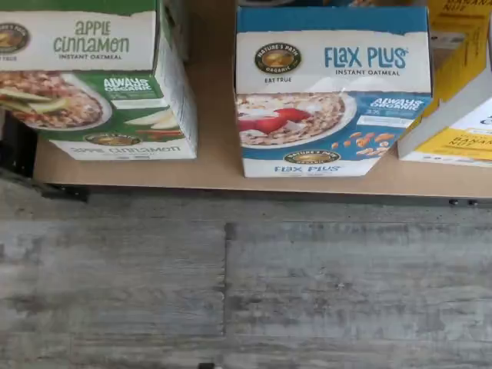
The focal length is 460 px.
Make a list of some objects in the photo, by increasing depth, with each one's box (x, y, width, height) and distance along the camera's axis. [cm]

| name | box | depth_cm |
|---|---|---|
| blue oatmeal box | [235, 7, 198, 170] | 28.8 |
| green oatmeal box | [0, 0, 198, 161] | 29.8 |
| yellow oatmeal box | [398, 24, 94, 142] | 36.2 |

